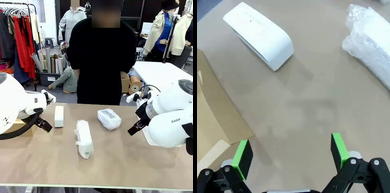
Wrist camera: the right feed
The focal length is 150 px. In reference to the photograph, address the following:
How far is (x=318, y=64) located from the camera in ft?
0.830

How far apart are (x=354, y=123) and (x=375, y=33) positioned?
0.487 feet

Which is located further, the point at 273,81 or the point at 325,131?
the point at 273,81

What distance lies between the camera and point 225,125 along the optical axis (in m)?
0.190

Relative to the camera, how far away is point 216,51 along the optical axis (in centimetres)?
28.6

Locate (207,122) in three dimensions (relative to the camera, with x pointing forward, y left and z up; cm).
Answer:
(26.5, 18.0, -5.4)

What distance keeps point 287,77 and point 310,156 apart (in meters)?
0.144

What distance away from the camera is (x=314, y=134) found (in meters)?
0.240

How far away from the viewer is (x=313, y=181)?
229 mm

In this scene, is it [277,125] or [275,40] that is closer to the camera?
[275,40]

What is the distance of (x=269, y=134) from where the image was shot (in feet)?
0.818

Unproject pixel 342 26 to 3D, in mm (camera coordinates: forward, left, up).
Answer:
(256, -98, 139)

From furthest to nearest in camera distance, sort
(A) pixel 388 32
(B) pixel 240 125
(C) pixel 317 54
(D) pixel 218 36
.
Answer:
(D) pixel 218 36 > (C) pixel 317 54 > (B) pixel 240 125 > (A) pixel 388 32

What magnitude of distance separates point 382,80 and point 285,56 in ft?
0.557

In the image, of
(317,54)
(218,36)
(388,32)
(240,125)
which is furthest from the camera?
(218,36)

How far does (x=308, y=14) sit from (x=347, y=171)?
0.287 metres

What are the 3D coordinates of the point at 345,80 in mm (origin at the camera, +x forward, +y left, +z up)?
(243, -92, 28)

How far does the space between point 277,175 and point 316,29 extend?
28.6cm

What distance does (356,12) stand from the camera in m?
0.171

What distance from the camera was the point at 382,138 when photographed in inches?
8.75

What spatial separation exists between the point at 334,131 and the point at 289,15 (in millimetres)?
243

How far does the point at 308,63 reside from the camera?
255 mm

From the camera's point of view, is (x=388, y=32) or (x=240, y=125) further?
(x=240, y=125)
